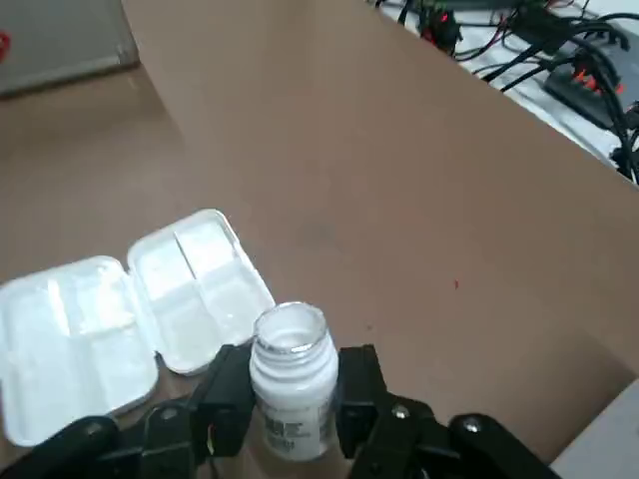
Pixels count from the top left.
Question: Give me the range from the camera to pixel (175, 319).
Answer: 24.5 centimeters

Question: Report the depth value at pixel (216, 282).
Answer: 25.9 centimeters

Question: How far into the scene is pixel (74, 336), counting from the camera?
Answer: 23.6 centimeters

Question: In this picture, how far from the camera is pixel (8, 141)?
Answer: 35.7 centimeters

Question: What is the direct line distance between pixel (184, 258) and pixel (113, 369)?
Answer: 8.3 centimeters

